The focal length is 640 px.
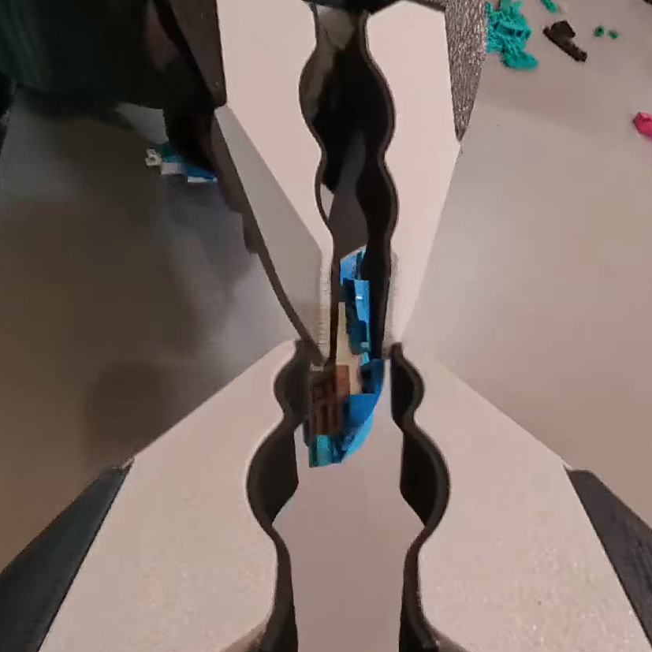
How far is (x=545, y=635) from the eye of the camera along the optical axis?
0.07 meters

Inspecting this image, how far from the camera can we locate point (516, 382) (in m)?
0.29

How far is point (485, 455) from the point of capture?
0.10 meters

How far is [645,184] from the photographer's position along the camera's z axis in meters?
0.45

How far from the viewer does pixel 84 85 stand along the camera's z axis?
0.28 metres

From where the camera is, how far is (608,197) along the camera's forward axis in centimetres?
41.9

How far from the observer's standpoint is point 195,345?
0.24 m
